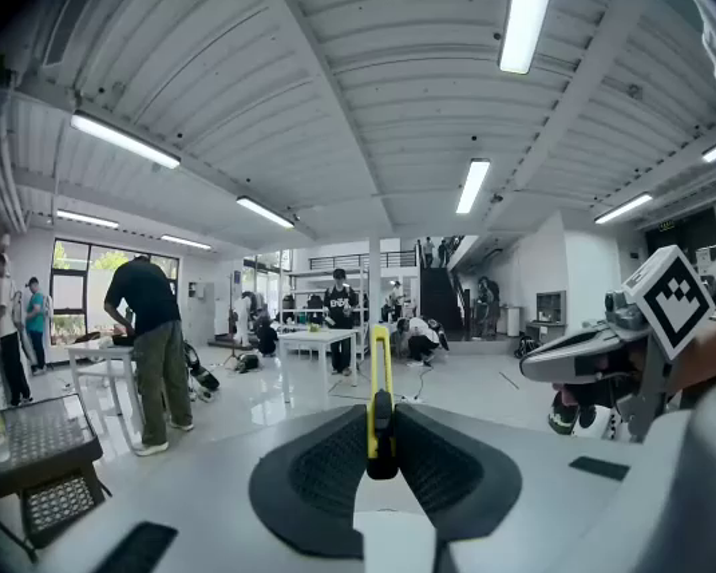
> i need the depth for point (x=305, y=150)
2.206 metres
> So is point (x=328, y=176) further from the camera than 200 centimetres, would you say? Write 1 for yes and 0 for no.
1
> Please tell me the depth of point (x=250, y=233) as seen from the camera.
4.445 metres
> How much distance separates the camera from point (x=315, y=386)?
2.511 metres
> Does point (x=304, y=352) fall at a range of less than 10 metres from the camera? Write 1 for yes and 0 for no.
1
